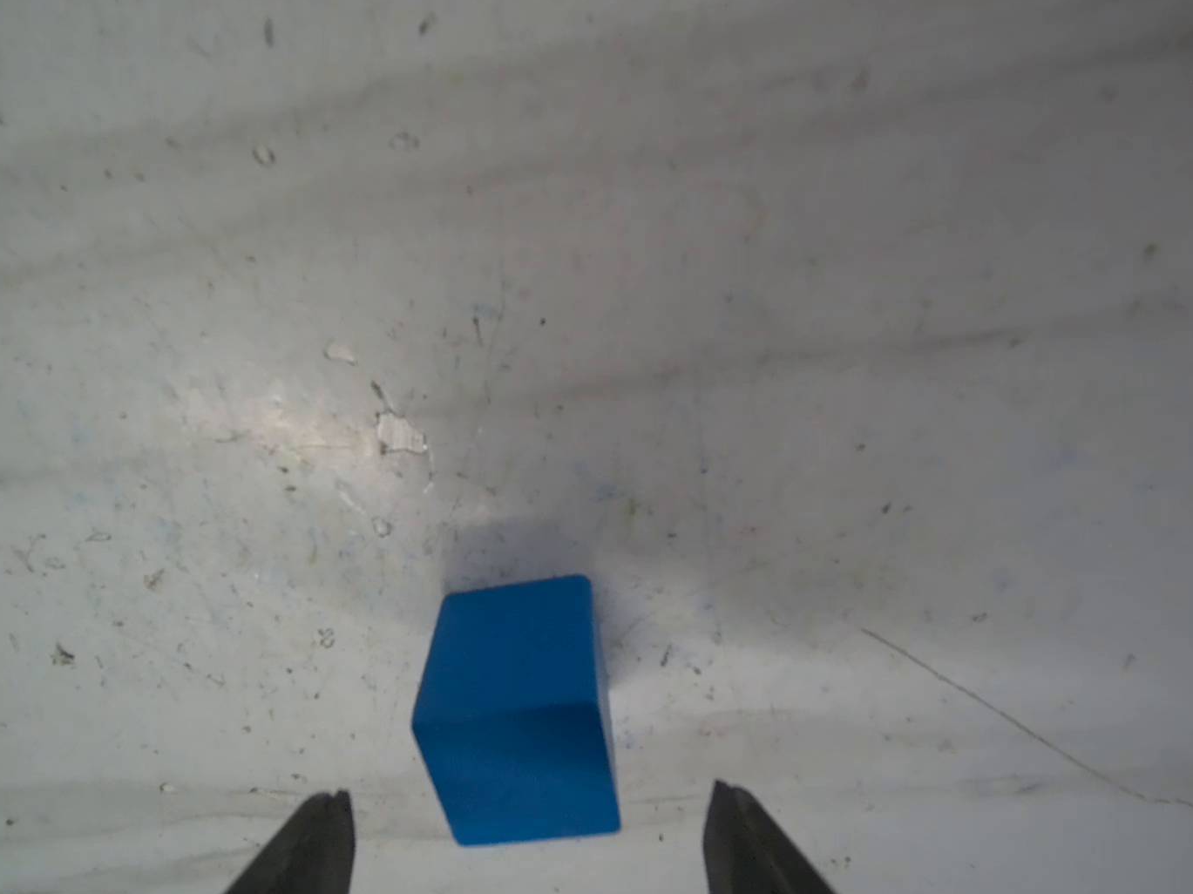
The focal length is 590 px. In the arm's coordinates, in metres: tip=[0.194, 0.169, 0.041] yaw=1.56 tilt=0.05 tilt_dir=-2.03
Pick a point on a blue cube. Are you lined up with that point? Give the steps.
Blue cube: at (509, 711)
Going straight down, the gripper lands at: (537, 813)
Offset right in the picture ≈ -0.004 m
Offset up in the picture ≈ 0.021 m
Picture right, in the arm's axes = (cos(yaw), sin(yaw)) = (cos(1.56), sin(1.56)) = (0.011, 1.000)
Picture up, in the arm's axes = (-sin(yaw), cos(yaw)) = (-1.000, 0.011)
Move = offset right × picture right + offset up × picture up = -0.004 × (0.011, 1.000) + 0.021 × (-1.000, 0.011) = (-0.021, -0.004) m
Target = tip + move = (0.194, 0.169) + (-0.021, -0.004) = (0.173, 0.165) m
Distance to move = √((-0.021)² + (-0.004)²) = 0.021 m
Lined up (within 0.02 m)? 0.021 ≥ 0.02, so no
